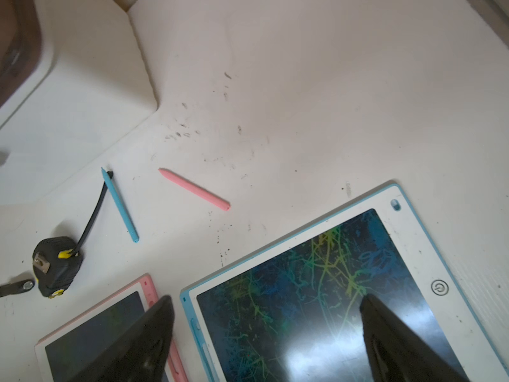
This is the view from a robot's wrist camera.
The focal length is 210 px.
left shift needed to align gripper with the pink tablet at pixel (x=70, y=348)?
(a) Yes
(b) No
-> (a) Yes
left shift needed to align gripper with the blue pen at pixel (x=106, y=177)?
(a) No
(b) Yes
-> (b) Yes
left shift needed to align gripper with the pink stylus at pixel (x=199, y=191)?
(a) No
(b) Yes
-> (b) Yes
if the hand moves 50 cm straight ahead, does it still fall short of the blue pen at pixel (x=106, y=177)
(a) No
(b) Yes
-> (a) No
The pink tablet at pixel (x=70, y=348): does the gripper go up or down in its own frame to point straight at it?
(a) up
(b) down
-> (b) down
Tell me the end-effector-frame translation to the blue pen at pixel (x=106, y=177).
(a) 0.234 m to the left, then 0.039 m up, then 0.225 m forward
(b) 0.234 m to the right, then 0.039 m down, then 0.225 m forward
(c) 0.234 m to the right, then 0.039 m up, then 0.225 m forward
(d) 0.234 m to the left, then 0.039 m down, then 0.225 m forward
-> (d) 0.234 m to the left, then 0.039 m down, then 0.225 m forward
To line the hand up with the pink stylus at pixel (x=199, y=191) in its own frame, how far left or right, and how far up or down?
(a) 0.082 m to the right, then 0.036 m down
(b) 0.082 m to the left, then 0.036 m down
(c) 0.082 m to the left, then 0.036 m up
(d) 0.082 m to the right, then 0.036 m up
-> (b) 0.082 m to the left, then 0.036 m down
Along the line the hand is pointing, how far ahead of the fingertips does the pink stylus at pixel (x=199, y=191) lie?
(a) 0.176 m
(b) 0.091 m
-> (a) 0.176 m
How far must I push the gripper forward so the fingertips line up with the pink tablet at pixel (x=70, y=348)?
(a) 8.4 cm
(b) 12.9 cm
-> (b) 12.9 cm
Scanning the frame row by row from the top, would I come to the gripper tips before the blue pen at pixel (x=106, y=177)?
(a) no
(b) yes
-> (a) no
